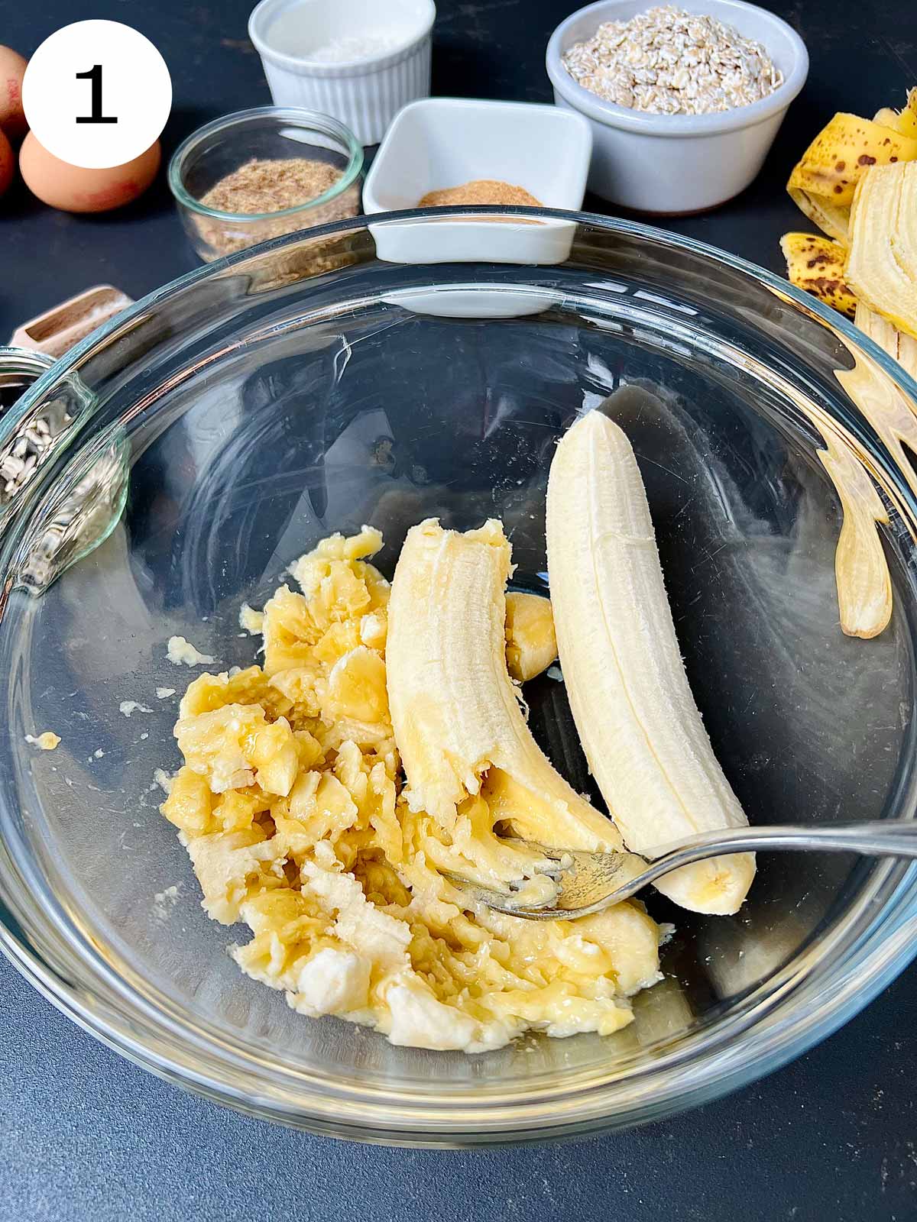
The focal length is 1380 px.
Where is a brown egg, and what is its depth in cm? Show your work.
Position in the image: (85, 181)
Edge pixels: (22, 175), (152, 181)
Apparent span = sqrt((152 - 22)**2 + (181 - 175)**2) = 130 px
True span ~ 5.4 cm
Depth = focal length * true span / apparent span = 1380 * 5.4 / 130 = 57.3 cm
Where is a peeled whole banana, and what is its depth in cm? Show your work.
Position in the image: (631, 667)
Edge pixels: (572, 429), (697, 910)
Apparent span = sqrt((697 - 572)**2 + (910 - 429)**2) = 497 px
True span ~ 14.6 cm
Depth = focal length * true span / apparent span = 1380 * 14.6 / 497 = 40.5 cm
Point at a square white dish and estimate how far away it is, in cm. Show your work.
Position in the image: (468, 156)
Edge pixels: (364, 195), (588, 162)
Apparent span = sqrt((588 - 364)**2 + (195 - 162)**2) = 226 px
True span ~ 9.1 cm
Depth = focal length * true span / apparent span = 1380 * 9.1 / 226 = 55.6 cm
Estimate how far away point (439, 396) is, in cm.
45.6
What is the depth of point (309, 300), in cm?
44.8
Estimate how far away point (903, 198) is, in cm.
48.6
